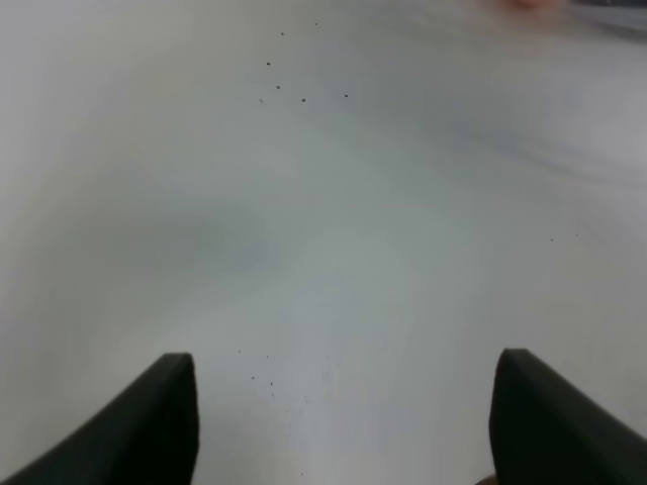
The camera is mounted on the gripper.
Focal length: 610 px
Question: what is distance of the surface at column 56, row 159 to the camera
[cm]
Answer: The surface at column 56, row 159 sits about 44.3cm away.

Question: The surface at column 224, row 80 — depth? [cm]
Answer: Depth: 47.0cm.

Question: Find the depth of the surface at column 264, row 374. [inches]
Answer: 15.3in or so.

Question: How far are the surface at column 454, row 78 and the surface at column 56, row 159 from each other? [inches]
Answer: That's roughly 11.8in.

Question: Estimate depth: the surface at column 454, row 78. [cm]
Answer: Approximately 47.5cm.

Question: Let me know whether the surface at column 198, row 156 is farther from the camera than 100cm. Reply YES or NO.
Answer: NO.

